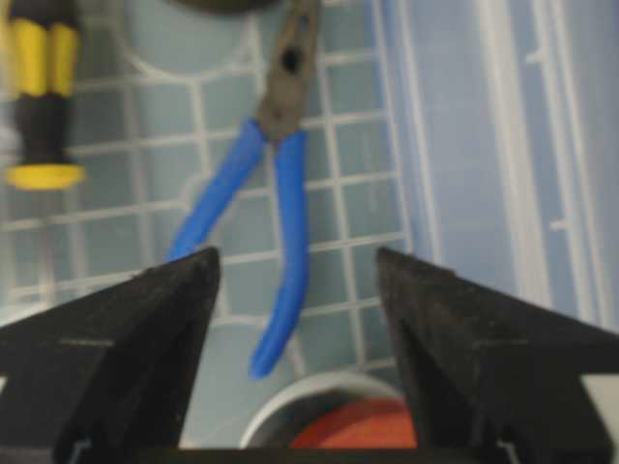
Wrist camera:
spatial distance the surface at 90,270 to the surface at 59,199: 3.0 centimetres.
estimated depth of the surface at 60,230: 24.6 centimetres.
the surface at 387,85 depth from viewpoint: 25.9 centimetres.
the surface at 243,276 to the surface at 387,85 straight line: 9.8 centimetres.
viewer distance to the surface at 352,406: 24.2 centimetres.
